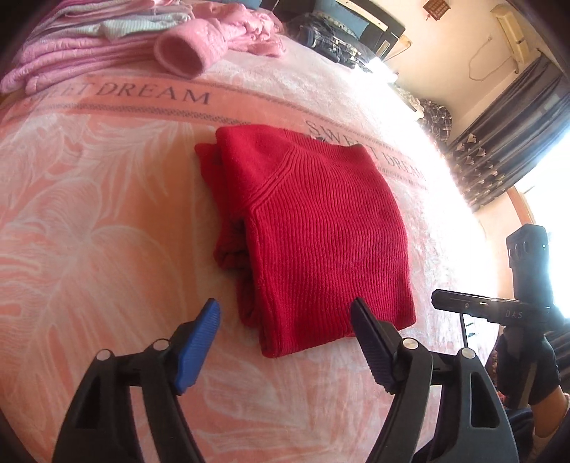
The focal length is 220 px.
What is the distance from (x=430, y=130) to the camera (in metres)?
1.670

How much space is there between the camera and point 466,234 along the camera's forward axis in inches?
22.11

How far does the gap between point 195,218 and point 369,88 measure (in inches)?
42.24

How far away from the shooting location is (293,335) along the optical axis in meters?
0.156

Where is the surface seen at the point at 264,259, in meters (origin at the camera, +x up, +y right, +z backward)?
(-0.011, -0.014, -0.147)

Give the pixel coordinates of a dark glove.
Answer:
(526, 367)

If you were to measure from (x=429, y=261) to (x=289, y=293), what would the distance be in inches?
12.78

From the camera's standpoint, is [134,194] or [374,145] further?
[374,145]

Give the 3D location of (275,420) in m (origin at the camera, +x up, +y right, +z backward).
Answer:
(-0.153, -0.008, -0.142)

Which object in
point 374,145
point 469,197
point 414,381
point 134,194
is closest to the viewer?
point 414,381

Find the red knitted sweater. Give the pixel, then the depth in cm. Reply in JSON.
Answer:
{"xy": [314, 242], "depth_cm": 18.0}

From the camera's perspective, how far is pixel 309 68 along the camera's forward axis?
0.555 meters

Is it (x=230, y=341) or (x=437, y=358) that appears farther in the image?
(x=230, y=341)

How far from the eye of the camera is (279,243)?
6.29 inches

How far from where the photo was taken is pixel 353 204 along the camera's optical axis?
0.229 metres

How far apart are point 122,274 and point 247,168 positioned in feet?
0.440

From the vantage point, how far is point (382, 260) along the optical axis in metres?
0.215

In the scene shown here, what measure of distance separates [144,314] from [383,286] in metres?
0.223

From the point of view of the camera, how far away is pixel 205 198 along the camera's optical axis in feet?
0.659
